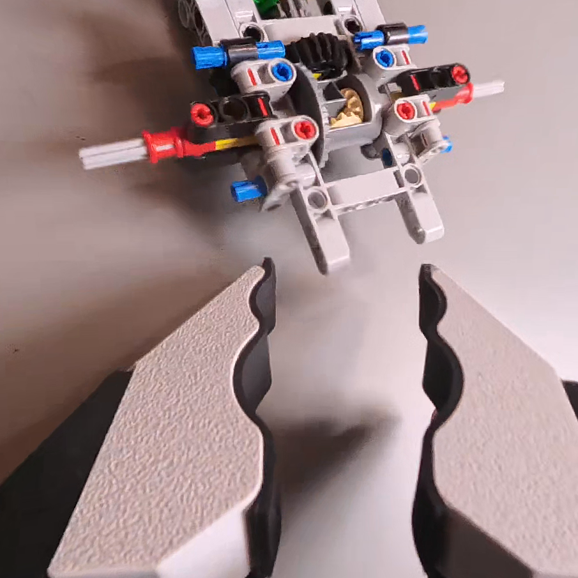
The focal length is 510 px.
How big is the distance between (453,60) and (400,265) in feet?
0.30

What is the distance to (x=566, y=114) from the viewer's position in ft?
0.70

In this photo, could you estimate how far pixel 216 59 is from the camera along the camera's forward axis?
140 millimetres

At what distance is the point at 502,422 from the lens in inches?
3.09

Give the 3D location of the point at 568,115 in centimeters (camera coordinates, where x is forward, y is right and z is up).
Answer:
(21.4, 12.2, 7.4)

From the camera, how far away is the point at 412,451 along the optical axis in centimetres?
16.1

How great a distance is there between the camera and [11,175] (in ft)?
0.52

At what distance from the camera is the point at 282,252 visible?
0.556 feet

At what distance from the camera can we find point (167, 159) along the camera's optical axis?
168mm

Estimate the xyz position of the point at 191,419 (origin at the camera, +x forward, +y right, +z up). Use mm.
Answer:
(85, -15, -22)

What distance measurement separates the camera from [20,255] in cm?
15.3

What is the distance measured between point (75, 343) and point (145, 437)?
76 mm

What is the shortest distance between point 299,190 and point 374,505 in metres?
0.10

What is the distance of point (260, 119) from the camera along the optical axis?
0.440 feet

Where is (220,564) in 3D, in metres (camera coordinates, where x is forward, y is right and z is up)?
(0.068, -0.009, -0.037)
